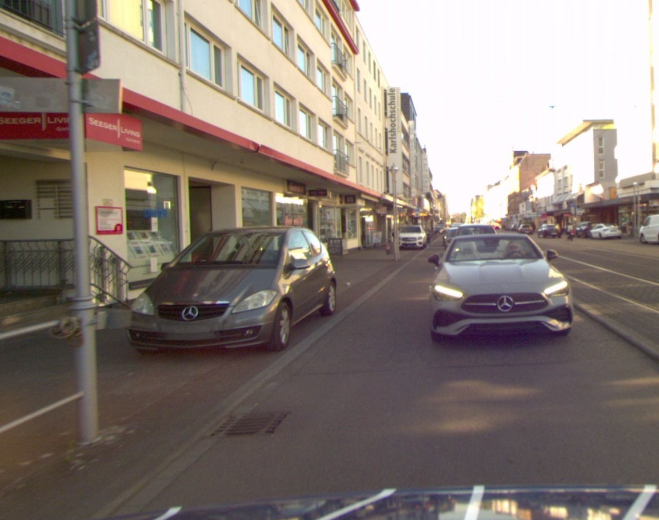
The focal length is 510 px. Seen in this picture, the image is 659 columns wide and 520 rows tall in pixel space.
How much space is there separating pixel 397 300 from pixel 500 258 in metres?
3.22

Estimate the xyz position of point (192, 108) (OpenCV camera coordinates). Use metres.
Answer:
(-3.05, -3.69, 13.63)

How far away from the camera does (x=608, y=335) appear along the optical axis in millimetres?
6167

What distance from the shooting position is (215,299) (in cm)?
659

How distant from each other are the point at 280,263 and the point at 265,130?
38.7 ft

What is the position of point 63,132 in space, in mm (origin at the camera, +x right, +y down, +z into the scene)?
(-1716, -894, 4142)

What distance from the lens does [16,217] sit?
1036 centimetres

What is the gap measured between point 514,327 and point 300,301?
3.32 metres

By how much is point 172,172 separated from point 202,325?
23.5ft

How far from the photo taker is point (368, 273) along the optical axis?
60.2 feet

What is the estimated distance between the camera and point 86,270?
1020 centimetres

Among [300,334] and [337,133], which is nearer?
[300,334]

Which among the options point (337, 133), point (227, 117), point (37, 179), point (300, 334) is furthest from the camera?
point (337, 133)

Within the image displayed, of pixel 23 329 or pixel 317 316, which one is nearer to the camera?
pixel 317 316

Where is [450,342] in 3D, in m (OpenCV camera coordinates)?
(1.40, 0.95, 5.71)

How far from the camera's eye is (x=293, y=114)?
70.6 feet

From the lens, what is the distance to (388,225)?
4605 cm

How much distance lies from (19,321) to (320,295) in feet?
14.7

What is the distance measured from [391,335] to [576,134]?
234 ft

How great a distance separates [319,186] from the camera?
22687mm

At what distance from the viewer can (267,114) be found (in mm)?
18618

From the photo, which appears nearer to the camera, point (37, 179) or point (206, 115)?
point (37, 179)

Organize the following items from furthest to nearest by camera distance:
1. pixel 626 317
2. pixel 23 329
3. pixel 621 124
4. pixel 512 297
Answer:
pixel 621 124 → pixel 23 329 → pixel 626 317 → pixel 512 297
